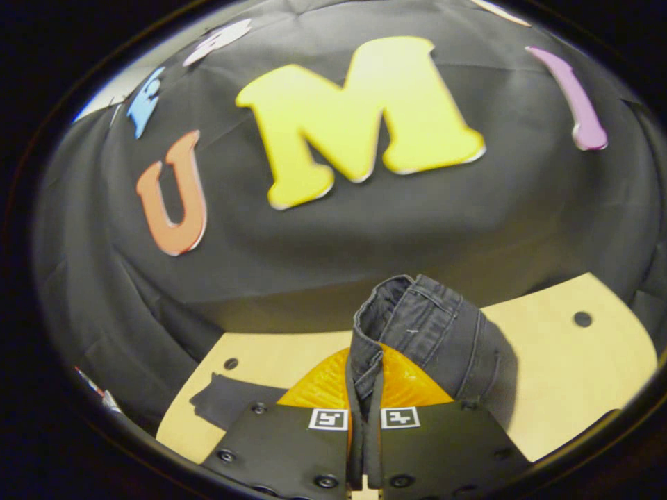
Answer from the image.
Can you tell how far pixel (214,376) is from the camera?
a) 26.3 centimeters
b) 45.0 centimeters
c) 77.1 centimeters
b
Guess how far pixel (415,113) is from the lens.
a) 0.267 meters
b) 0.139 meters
a
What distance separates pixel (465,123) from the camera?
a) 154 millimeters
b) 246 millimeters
b
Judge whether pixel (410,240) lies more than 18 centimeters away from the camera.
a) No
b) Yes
b
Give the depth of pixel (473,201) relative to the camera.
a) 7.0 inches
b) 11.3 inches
b
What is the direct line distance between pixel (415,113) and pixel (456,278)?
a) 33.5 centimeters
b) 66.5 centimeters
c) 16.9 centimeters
a
